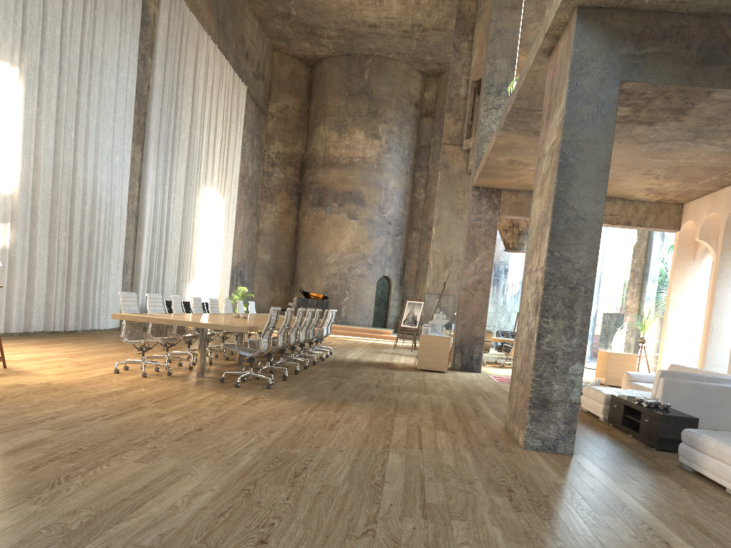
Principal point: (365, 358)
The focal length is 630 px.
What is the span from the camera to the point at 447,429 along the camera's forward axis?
627 centimetres

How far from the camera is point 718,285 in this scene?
1097cm

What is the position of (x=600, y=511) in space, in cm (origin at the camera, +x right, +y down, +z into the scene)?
(146, 96, 392)

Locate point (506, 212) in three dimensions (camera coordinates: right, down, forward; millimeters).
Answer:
(2918, -3019, 12986)

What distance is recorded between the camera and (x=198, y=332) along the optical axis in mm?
10438

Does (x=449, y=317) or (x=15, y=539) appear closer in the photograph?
(x=15, y=539)

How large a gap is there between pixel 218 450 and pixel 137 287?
12.4m

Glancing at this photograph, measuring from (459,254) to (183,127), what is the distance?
8975 mm

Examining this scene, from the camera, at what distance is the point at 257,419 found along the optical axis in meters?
5.80

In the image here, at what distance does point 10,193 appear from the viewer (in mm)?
10382

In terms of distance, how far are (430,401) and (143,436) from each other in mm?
4286

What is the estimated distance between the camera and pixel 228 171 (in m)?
21.8

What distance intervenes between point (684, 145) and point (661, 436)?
4876mm

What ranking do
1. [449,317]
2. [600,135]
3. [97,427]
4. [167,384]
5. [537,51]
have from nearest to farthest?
[97,427] < [600,135] < [537,51] < [167,384] < [449,317]

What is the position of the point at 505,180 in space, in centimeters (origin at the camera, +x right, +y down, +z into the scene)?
(271, -346, 1213)

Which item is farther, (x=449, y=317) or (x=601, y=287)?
(x=449, y=317)

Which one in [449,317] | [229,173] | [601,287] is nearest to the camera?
[229,173]

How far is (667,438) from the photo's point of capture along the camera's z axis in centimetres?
620

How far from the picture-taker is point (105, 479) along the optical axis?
3.58 metres

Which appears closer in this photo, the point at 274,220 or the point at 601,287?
the point at 274,220

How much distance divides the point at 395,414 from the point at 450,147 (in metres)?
15.0

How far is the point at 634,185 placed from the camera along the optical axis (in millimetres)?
11551

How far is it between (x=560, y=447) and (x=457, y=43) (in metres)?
17.6
